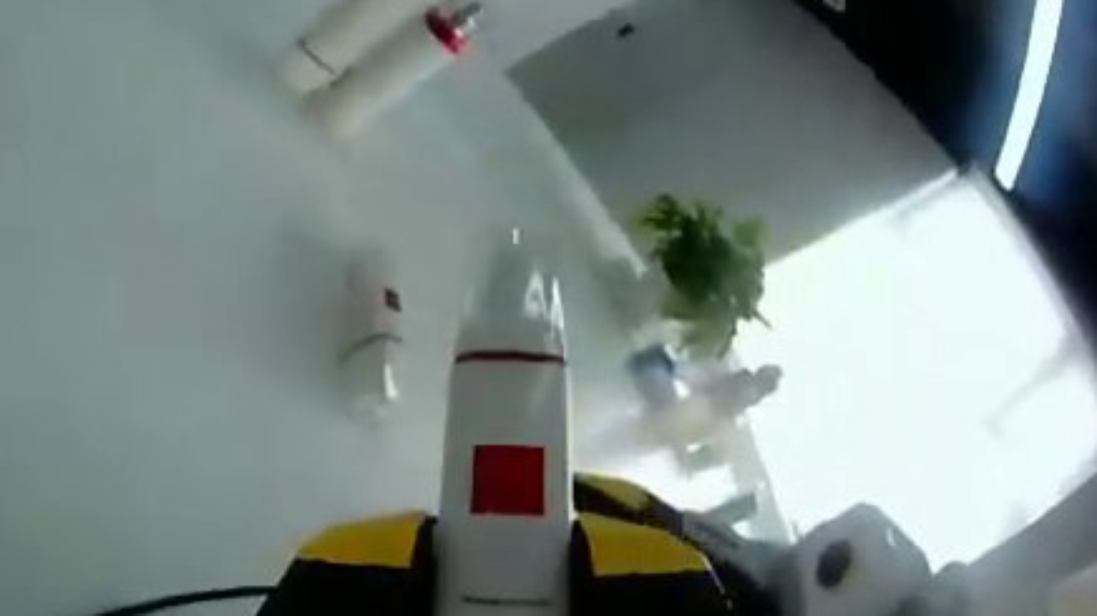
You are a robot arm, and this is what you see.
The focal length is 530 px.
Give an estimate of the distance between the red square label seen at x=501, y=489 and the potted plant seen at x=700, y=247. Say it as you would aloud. One thousand seventy-seven millimetres.
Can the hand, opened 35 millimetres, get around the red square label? Yes.
